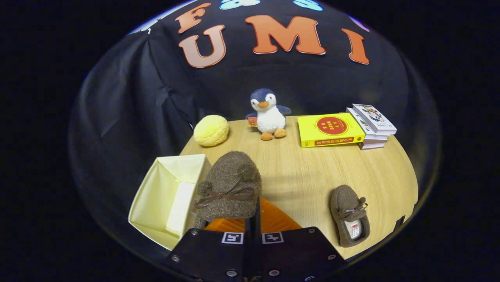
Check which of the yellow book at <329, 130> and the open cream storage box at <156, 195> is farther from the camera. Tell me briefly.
Looks like the yellow book.
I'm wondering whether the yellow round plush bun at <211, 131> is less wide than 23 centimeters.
yes
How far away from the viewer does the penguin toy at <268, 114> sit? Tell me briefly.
Roughly 49.2 centimeters.
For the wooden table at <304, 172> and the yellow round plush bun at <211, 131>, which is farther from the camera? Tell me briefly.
The yellow round plush bun.
